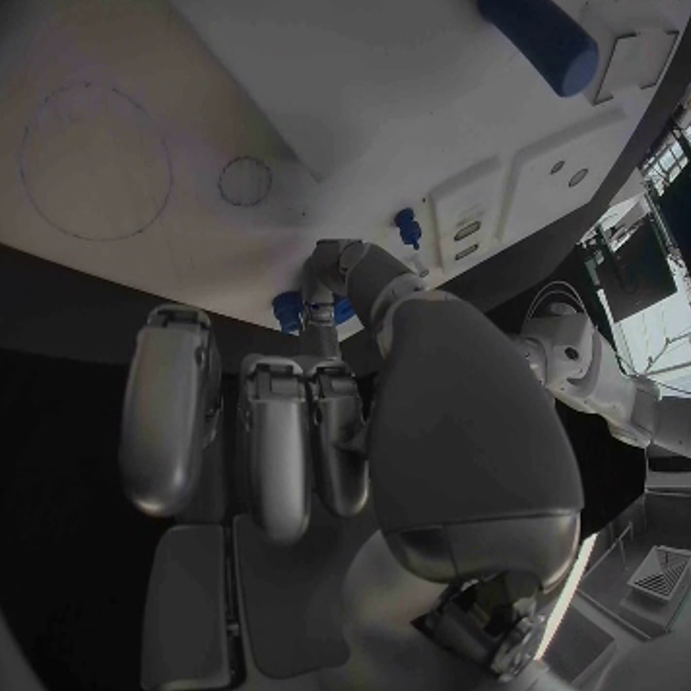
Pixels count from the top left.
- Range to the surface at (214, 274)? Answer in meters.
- That's 0.141 meters.
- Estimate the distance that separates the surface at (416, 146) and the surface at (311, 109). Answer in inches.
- Estimated: 2.5 inches.
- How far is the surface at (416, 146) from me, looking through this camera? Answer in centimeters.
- 11.2 centimeters.
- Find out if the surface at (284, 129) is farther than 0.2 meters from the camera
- no
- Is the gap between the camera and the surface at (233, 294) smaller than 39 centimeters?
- yes
